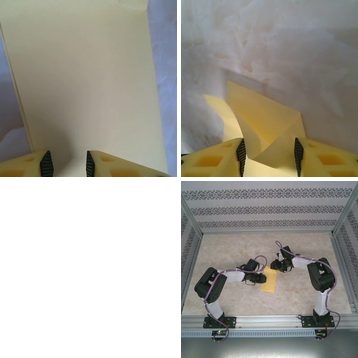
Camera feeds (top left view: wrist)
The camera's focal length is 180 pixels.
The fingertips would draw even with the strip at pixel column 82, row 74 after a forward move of 26 mm.
